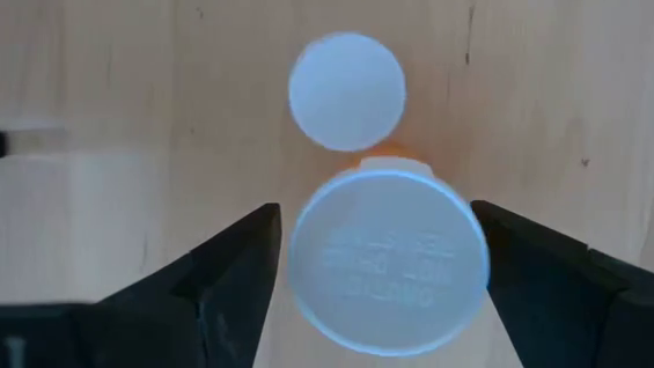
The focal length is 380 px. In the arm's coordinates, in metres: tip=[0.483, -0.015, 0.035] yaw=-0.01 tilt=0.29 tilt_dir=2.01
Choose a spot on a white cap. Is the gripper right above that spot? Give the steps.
White cap: pixel (346, 80)
Where the gripper would land: (377, 220)
Error right in the picture: about -0.006 m
Error up in the picture: about 0.038 m
Picture right, in the arm's axes = (cos(yaw), sin(yaw)) = (cos(-0.01), sin(-0.01)) = (1.000, -0.010)
Picture up, in the arm's axes = (-sin(yaw), cos(yaw)) = (0.010, 1.000)
Move = error right * picture right + error up * picture up = -0.006 * (1.000, -0.010) + 0.038 * (0.010, 1.000) = (-0.006, 0.038) m
Goal = tip + move = (0.483, -0.015) + (-0.006, 0.038) = (0.477, 0.023) m
Distance to move = sqrt((-0.006)^2 + 0.038^2) = 0.038 m
Lined up (within 0.02 m)? 0.038 >= 0.02, so no
